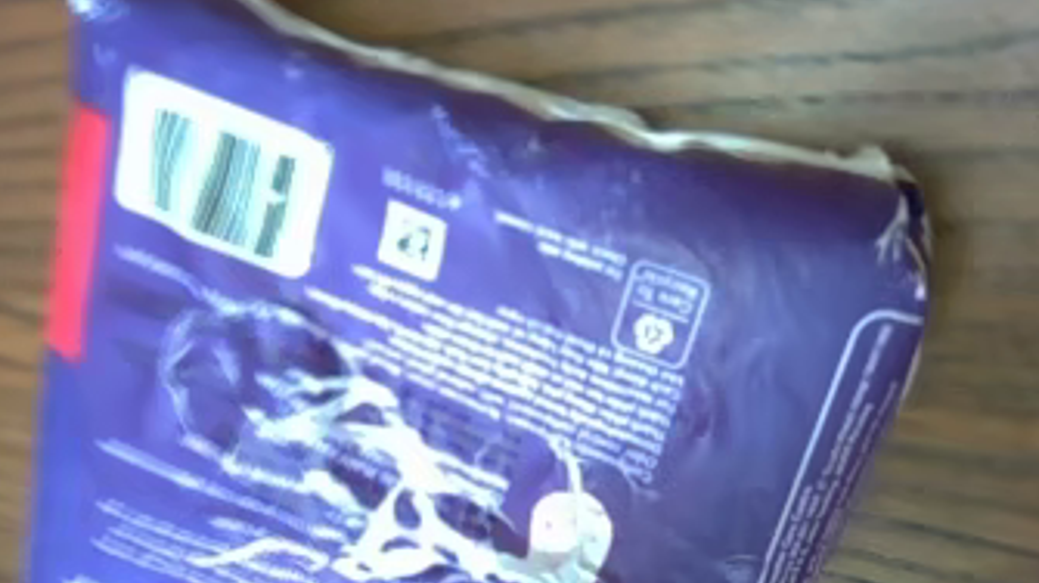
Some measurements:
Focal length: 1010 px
range to the purple packet at (485,339) (mm):
131
range to the barcode at (221,172) (mm):
137
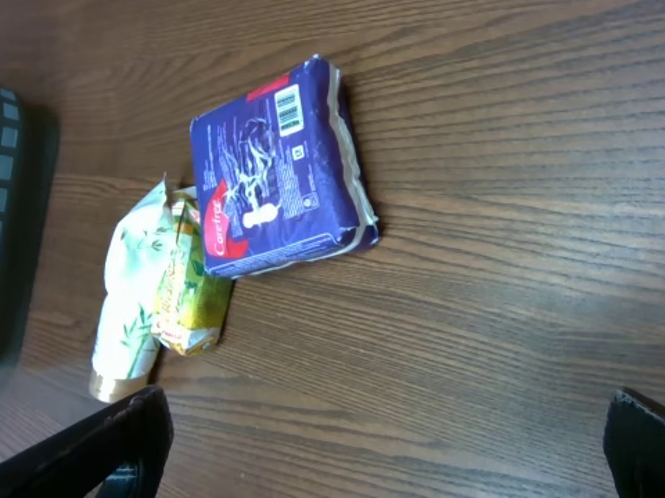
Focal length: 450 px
range to the purple packet at (283,201) (mm):
294
range to the barcode at (288,111) (mm):
296
